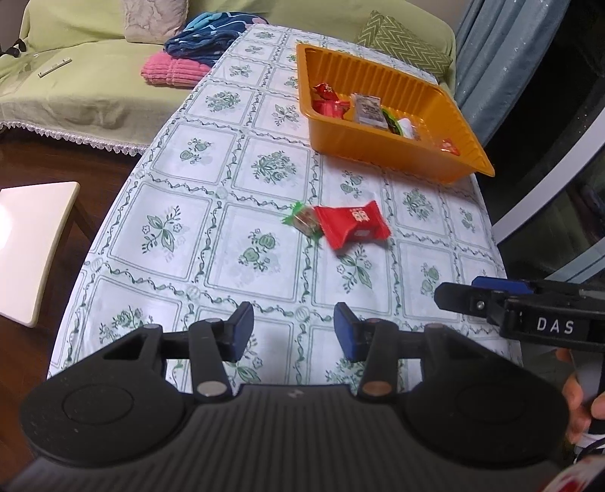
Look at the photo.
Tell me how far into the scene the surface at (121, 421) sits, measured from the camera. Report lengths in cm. Around 4.2 centimeters.
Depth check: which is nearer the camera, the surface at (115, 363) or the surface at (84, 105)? The surface at (115, 363).
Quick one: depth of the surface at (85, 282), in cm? Around 18.0 centimeters.
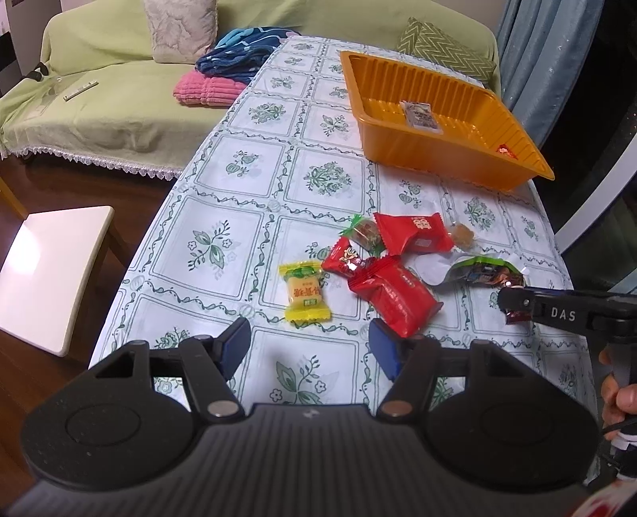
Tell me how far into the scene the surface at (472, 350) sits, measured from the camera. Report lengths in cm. Around 8.3 centimeters.
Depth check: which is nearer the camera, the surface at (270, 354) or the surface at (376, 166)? The surface at (270, 354).
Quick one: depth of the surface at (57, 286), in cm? Around 51.1 centimeters.
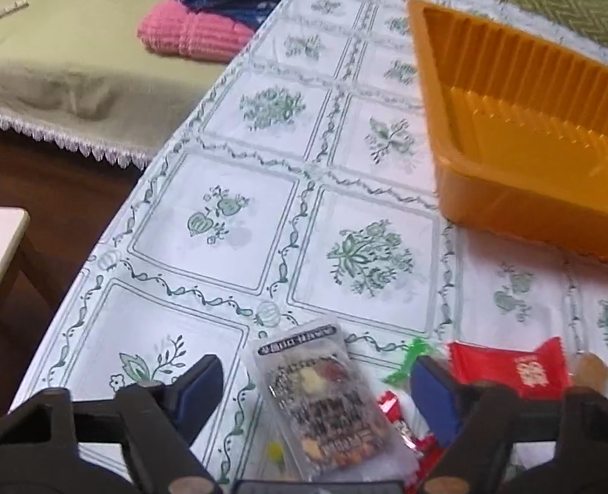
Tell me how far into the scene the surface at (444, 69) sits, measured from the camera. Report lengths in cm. Around 34.0 centimeters.
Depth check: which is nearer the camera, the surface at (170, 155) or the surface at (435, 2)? The surface at (170, 155).
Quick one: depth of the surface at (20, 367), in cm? Around 88.2 centimeters.
